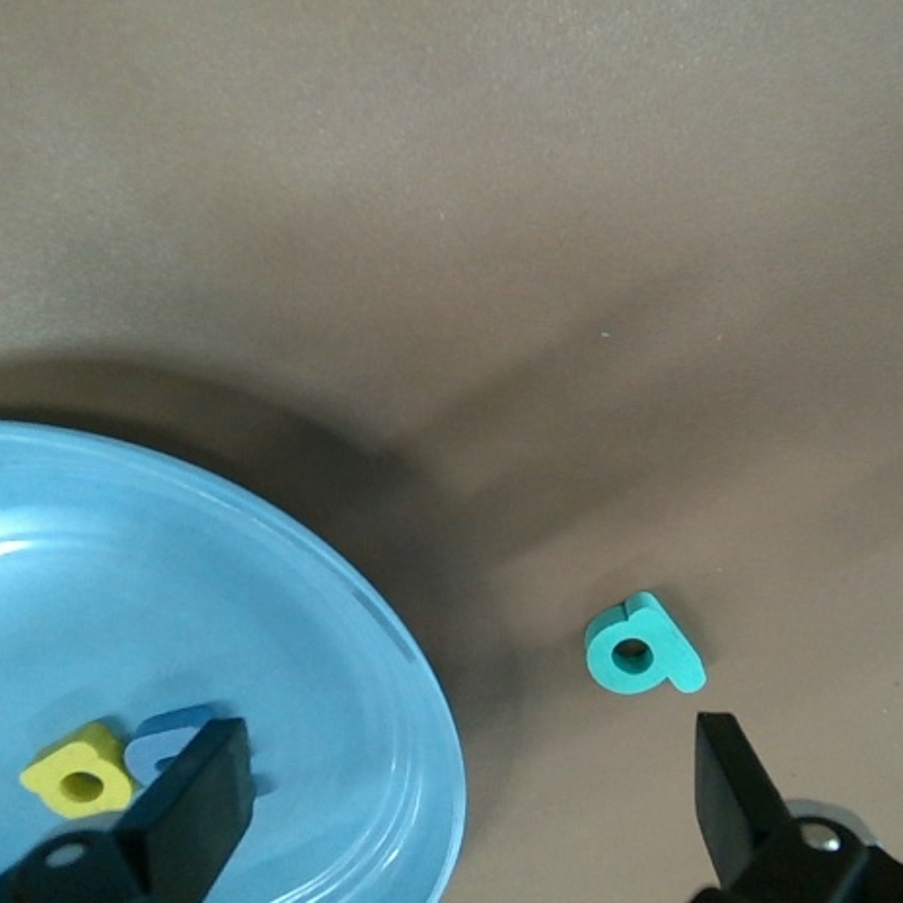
Operator: Where does the medium-blue round shallow plate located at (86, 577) sit relative to the end effector, in its frame, along all three axes?
Robot: The fingertips need to go 9.7 cm to the left, 2.8 cm up and 2.2 cm forward.
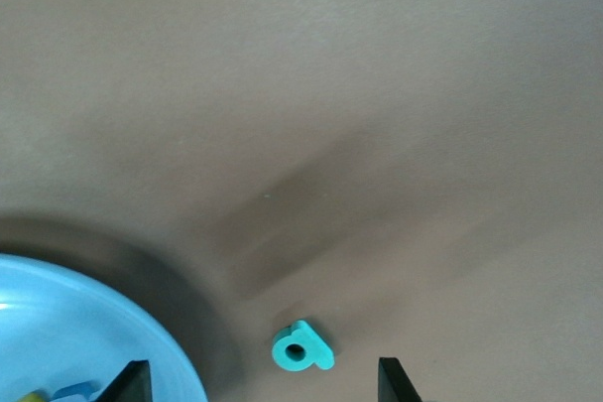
Operator: Where does the medium-blue round shallow plate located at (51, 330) sit relative to the end effector, in its frame, along all three axes?
Robot: The fingertips need to go 11.1 cm to the left, 0.5 cm up and 2.8 cm forward.
